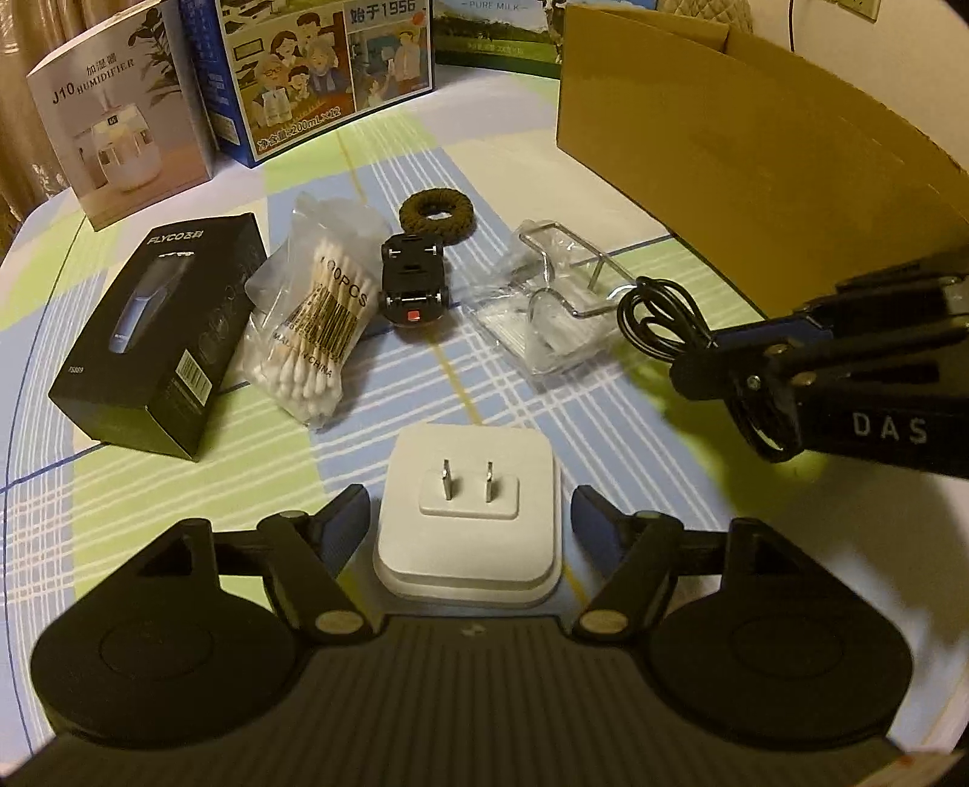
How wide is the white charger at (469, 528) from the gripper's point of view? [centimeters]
5.6 cm wide.
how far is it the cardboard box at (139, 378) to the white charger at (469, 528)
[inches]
I'd say 5.8 in.
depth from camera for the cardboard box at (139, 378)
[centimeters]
That's 15.2 cm.
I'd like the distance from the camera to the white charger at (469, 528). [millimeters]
131 mm, roughly.
